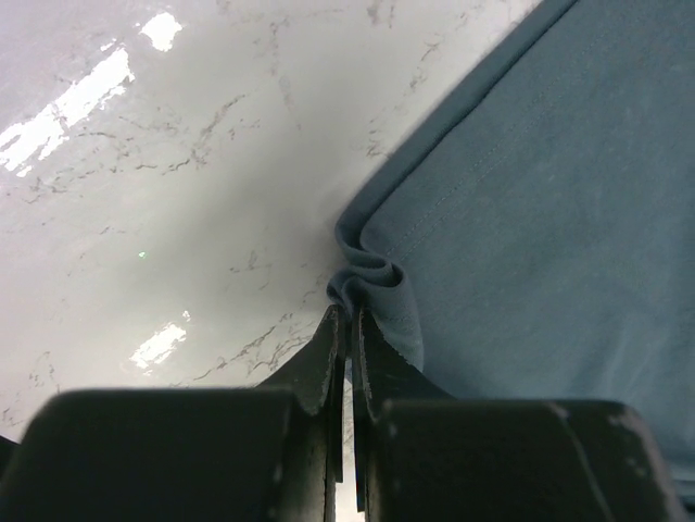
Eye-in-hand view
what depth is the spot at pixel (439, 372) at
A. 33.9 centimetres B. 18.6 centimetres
B

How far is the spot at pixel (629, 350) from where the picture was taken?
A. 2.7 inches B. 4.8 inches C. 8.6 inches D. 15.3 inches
C

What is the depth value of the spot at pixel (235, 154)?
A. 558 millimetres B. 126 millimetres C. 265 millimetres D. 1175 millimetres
B

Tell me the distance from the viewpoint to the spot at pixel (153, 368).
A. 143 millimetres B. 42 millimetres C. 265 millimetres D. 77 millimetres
A

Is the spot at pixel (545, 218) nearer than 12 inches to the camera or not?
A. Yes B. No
A

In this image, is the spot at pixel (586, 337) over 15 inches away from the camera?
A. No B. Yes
A

